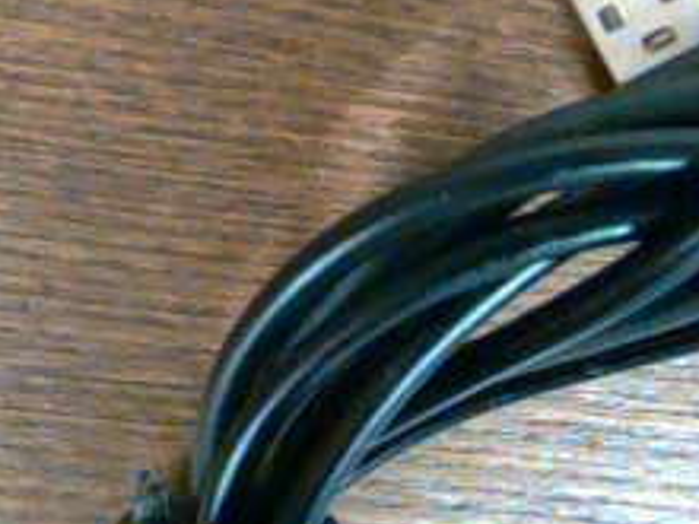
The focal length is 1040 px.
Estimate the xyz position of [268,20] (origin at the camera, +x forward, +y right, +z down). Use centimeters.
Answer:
(9.9, -0.8, -2.3)

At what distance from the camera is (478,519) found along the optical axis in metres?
0.105

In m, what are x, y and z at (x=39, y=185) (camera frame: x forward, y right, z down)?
(0.098, -0.030, -0.007)

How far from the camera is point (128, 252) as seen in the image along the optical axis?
0.099 metres

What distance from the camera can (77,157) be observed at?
0.321ft

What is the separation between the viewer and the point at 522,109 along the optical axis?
4.00 inches

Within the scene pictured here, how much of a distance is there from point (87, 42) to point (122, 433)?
0.126ft

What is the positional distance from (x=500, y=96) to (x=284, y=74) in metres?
0.021

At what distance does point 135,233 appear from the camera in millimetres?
99

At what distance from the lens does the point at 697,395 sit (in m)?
0.106

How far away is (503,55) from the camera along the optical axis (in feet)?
0.332

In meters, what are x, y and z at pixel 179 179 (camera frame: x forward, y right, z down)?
(0.099, -0.017, -0.008)

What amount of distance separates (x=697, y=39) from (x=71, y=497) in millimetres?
75

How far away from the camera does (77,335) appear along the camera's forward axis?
0.326 ft

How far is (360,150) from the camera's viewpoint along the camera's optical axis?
10.1cm
